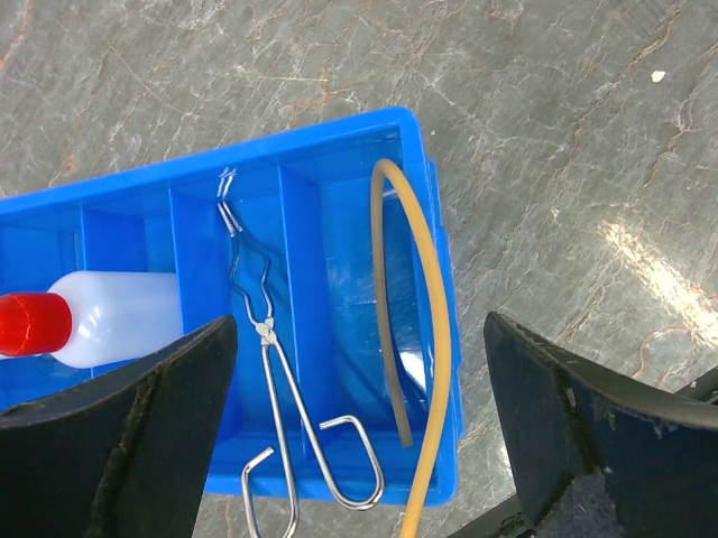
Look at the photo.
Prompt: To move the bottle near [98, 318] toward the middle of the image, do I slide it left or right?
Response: right

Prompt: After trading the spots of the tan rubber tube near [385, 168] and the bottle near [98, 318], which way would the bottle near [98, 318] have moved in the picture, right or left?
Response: right

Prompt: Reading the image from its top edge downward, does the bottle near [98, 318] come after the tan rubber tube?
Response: yes

